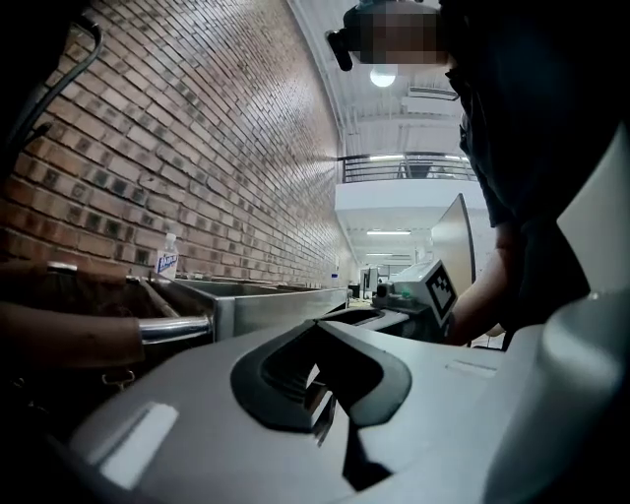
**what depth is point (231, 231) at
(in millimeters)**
677

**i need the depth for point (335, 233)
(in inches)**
114.0

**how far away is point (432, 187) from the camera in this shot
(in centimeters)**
223.9

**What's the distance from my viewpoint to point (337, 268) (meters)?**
3.144

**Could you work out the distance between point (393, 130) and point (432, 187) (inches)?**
103.7

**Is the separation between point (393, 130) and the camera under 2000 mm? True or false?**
false

